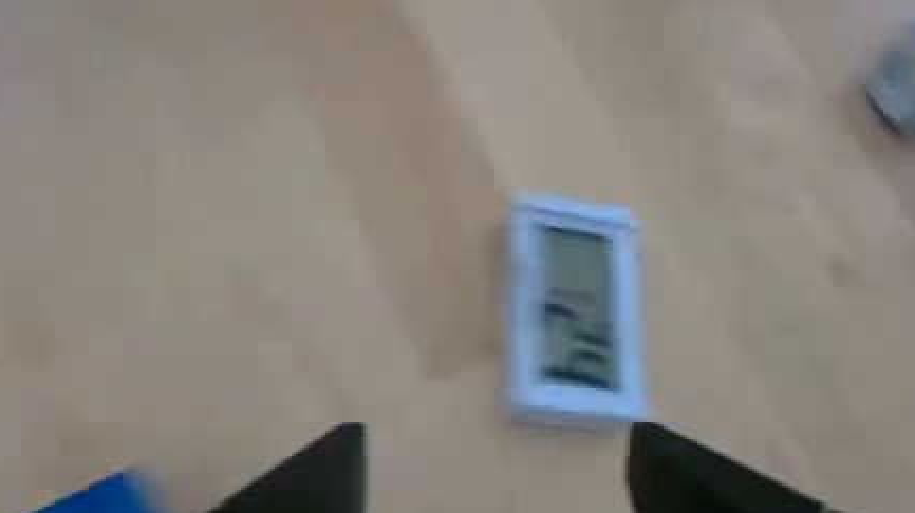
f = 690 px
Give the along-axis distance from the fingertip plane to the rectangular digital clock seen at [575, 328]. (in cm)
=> Approx. 7.5 centimeters.
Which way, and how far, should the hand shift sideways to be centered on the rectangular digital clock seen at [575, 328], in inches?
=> 1.1 inches right, approximately.
